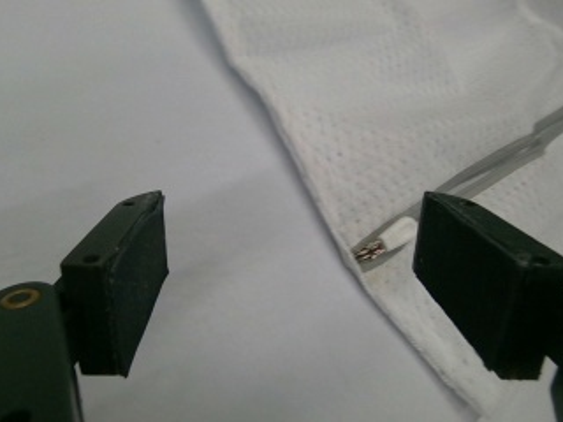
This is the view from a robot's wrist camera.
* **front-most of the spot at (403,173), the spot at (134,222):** The spot at (134,222).
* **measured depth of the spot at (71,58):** 157 mm.
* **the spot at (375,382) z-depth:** 155 mm.
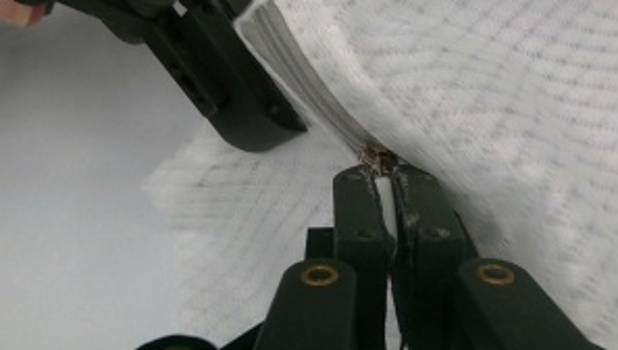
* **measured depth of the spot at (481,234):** 94 mm.
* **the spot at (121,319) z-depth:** 154 mm.
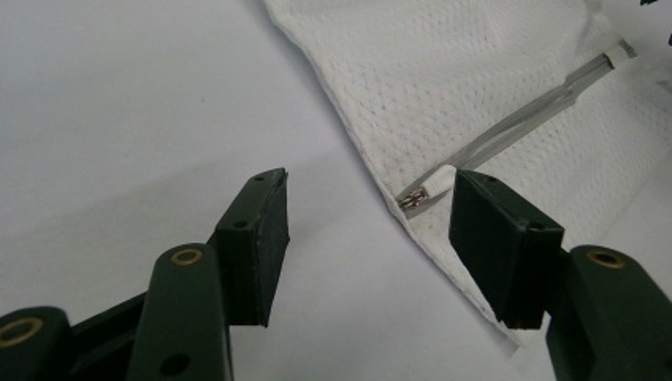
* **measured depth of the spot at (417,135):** 177 mm.
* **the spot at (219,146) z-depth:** 144 mm.
